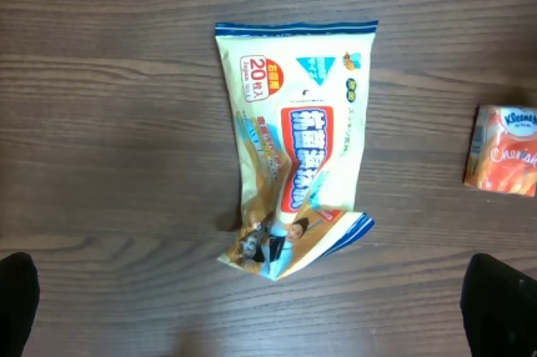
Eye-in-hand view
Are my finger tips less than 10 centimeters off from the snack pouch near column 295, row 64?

nope

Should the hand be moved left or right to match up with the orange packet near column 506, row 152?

right

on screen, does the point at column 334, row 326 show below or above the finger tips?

below

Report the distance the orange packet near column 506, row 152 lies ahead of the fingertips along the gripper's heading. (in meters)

approximately 0.226 meters

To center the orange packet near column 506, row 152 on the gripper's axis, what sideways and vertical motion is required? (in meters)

0.222 meters right; 0.091 meters down

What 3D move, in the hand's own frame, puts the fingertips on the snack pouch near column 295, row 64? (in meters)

0.043 meters right; 0.022 meters down; 0.248 meters forward

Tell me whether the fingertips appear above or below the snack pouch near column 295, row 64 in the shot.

below

